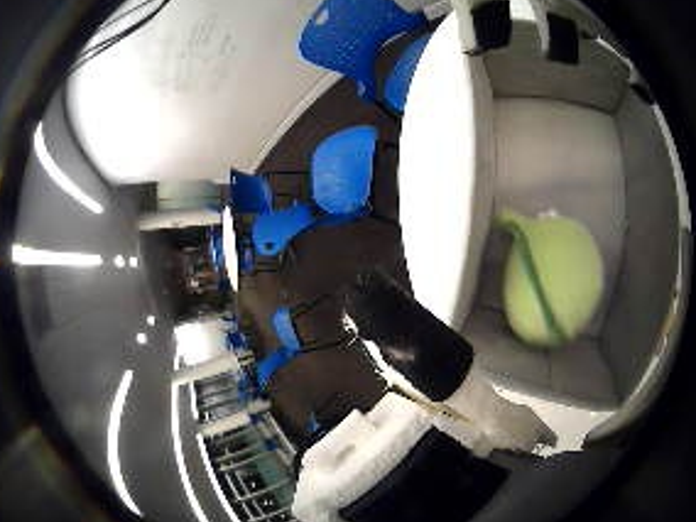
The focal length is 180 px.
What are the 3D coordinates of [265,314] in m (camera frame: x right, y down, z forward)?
(-1.656, 1.102, 3.513)

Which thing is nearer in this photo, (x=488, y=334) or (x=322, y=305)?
(x=488, y=334)

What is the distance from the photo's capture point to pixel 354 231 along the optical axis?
60.72 inches

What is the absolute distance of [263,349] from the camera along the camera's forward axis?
13.478 ft

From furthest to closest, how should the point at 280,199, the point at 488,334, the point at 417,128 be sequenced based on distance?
the point at 280,199 > the point at 417,128 > the point at 488,334

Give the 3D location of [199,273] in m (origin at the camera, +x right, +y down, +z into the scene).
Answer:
(-5.245, 0.494, 5.491)

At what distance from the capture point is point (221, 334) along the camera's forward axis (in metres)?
5.298

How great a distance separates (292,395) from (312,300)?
270.3 cm

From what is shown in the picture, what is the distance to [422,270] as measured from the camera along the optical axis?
28.7 centimetres

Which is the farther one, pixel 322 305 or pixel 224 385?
pixel 224 385

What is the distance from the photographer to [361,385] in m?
1.705

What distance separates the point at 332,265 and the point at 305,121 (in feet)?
5.808

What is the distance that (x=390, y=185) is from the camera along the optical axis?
1.294 m

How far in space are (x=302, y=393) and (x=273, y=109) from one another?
433.9 cm

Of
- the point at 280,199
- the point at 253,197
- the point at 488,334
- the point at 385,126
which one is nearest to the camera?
the point at 488,334

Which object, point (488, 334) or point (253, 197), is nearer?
point (488, 334)

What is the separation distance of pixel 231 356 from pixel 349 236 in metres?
6.118

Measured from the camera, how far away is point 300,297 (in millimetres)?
2355

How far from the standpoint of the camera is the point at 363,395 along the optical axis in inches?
67.03

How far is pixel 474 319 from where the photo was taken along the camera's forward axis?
0.665 feet

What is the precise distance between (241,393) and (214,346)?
173.9 cm

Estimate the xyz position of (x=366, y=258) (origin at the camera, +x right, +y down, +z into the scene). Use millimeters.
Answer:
(147, -18, 1480)

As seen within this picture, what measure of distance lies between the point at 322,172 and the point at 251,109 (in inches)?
70.18
